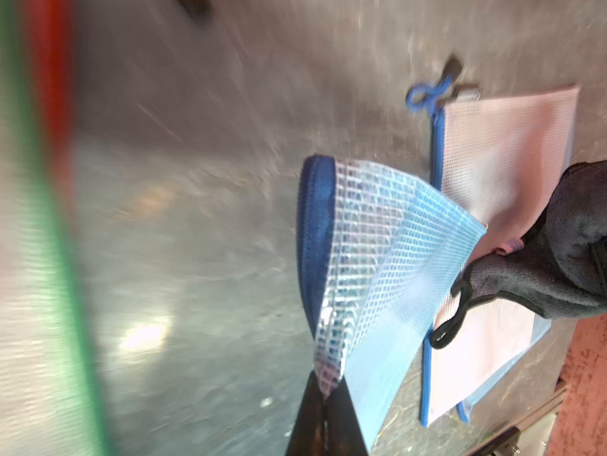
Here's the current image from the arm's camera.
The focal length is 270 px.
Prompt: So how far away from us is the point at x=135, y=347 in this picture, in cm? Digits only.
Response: 16.5

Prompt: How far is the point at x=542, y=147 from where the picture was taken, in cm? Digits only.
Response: 29.5

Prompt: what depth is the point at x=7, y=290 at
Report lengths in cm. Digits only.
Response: 13.5

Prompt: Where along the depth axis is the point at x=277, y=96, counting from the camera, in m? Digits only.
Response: 0.163

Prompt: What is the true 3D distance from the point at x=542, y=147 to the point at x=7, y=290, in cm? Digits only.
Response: 45.9

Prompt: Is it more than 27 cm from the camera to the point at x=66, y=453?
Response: no

